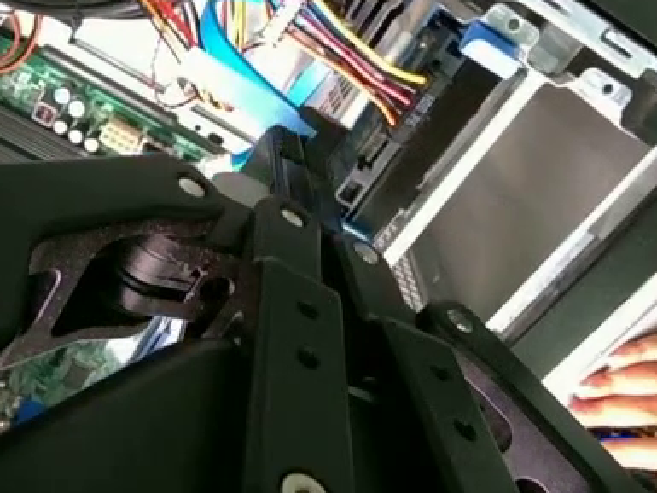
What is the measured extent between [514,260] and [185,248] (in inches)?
8.01

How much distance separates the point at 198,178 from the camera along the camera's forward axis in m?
0.117

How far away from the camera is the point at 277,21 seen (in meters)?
0.187

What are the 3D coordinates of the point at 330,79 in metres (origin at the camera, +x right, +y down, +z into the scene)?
(0.000, -0.066, 0.267)

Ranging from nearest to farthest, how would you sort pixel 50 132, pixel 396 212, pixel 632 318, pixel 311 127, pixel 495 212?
pixel 311 127, pixel 396 212, pixel 495 212, pixel 50 132, pixel 632 318

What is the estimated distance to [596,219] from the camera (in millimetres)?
221

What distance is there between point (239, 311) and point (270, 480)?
0.035 m

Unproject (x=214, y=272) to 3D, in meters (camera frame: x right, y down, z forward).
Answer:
(-0.019, 0.004, 0.114)

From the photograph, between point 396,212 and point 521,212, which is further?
point 521,212

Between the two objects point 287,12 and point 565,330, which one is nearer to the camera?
point 287,12

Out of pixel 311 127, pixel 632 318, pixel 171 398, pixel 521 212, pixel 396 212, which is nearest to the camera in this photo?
pixel 171 398

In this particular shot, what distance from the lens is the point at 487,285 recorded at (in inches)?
11.68

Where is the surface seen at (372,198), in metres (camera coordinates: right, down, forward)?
(0.014, -0.016, 0.228)

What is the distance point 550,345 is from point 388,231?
0.066m

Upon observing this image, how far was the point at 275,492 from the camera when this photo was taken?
0.211 feet

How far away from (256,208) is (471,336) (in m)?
0.044

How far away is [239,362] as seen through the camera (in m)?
0.089

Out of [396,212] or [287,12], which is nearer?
[287,12]

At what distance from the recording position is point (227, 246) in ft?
0.376

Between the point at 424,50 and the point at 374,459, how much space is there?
0.152 meters

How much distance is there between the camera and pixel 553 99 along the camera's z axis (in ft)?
1.035

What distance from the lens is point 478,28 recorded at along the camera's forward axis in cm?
19.8

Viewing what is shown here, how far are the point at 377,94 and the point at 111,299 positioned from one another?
126mm
